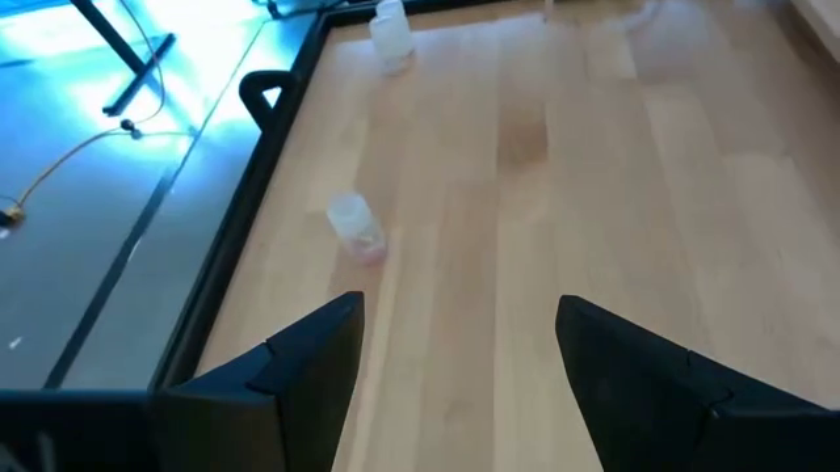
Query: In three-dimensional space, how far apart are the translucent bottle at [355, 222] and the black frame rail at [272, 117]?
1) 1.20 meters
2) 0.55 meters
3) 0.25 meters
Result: 3
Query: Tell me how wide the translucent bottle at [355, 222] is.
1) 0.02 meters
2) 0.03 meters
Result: 2
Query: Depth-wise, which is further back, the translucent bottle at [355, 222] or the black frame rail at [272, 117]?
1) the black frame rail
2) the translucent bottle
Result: 1
